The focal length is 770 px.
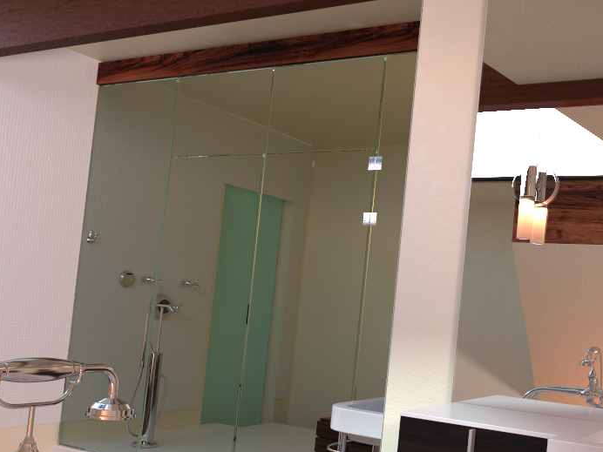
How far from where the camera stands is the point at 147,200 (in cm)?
463

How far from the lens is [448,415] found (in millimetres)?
1956

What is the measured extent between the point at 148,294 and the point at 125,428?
788mm

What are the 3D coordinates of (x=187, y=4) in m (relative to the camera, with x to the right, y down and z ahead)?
(-0.45, -0.89, 3.22)

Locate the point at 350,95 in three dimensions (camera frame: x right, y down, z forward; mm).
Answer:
(251, -658, 3950)

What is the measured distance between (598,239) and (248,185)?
239 centimetres

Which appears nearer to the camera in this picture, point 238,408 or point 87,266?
point 238,408

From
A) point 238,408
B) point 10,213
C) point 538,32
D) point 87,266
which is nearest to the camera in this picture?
point 538,32

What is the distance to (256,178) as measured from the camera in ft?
13.8

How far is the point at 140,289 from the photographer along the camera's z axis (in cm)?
455

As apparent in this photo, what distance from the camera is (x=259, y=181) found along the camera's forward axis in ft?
13.7

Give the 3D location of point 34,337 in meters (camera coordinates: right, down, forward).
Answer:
(-1.57, 0.66, 4.63)

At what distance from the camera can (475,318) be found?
228cm

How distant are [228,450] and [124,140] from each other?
1.99 meters

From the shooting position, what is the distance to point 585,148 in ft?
7.14

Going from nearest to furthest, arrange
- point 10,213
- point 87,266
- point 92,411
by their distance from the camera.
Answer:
point 92,411, point 10,213, point 87,266

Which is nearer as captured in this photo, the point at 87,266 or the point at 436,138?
the point at 436,138

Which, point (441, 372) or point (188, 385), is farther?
point (188, 385)

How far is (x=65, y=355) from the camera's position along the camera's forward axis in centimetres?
482

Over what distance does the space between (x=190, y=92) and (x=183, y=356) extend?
1.51 m

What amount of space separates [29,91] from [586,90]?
3.40 metres

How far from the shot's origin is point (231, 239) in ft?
13.9

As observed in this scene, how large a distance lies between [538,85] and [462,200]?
406mm
